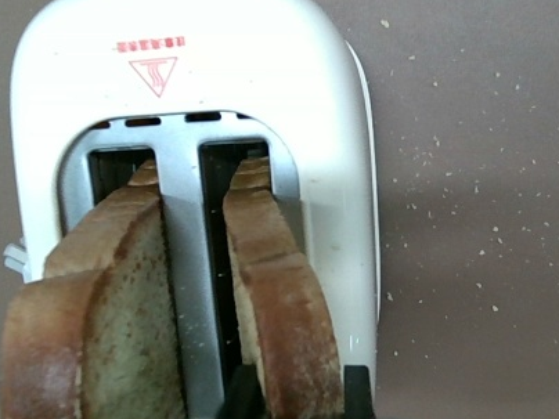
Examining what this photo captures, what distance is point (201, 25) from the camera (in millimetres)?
184

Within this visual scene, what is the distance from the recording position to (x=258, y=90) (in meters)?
0.185

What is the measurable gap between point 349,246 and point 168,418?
8.8 centimetres

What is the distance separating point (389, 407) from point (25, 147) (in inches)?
11.34

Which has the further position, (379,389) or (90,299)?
(379,389)

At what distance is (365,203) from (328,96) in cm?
4.3

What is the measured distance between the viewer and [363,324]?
20.3 cm

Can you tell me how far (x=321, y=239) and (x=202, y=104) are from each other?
0.063m

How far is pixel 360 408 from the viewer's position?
0.134 metres

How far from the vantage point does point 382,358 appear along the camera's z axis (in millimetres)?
366

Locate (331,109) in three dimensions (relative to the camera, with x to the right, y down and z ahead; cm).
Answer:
(1.8, -3.5, 18.6)

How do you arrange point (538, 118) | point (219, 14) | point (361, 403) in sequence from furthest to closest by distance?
point (538, 118), point (219, 14), point (361, 403)

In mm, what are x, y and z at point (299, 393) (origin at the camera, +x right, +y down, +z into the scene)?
(5, 45, 133)

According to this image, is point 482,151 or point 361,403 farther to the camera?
point 482,151

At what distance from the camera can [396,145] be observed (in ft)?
1.107

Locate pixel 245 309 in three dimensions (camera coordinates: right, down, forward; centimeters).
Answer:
(-0.9, 2.8, 15.5)

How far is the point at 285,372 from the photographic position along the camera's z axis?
0.134m

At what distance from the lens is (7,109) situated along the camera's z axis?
0.376 meters

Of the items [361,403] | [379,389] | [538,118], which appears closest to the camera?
[361,403]

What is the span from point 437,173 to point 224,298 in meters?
0.183

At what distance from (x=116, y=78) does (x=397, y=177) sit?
0.202 meters

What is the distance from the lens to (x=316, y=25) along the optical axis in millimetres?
186

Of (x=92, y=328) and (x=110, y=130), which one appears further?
(x=110, y=130)
